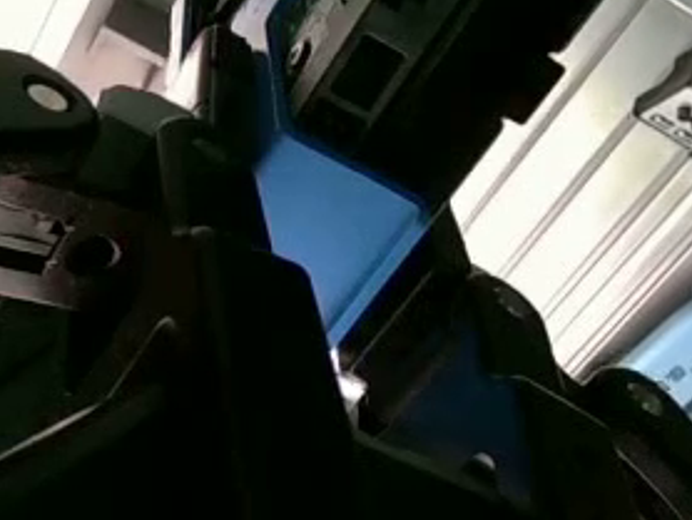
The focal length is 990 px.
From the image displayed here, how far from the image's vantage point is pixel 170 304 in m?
0.094

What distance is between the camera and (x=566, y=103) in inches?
21.29

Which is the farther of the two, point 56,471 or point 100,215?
point 100,215

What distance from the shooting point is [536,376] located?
4.71 inches

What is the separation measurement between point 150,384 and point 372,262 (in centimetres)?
5.2

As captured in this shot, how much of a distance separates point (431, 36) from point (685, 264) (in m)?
0.512

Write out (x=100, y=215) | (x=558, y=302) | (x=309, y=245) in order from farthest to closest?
(x=558, y=302) → (x=309, y=245) → (x=100, y=215)

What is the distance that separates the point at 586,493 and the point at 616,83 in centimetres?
47.1

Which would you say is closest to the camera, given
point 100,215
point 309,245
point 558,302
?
point 100,215

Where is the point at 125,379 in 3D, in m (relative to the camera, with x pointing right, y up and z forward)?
(-0.022, -0.012, 0.096)

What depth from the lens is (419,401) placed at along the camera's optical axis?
125mm

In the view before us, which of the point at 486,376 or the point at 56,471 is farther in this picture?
the point at 486,376

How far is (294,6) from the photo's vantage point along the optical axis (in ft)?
0.509

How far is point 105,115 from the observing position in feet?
0.389

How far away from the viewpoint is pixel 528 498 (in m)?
0.095

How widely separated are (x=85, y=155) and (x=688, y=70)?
0.330 metres

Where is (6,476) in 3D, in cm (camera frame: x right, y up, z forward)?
(-2.6, -1.6, 7.3)

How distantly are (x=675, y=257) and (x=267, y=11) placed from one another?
488mm

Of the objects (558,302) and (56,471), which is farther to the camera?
(558,302)

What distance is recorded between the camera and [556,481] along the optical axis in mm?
96

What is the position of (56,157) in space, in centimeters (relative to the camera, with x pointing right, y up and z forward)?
(-3.2, 1.1, 10.6)

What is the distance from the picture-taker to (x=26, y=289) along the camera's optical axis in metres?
0.105

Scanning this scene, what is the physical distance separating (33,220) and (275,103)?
0.139ft
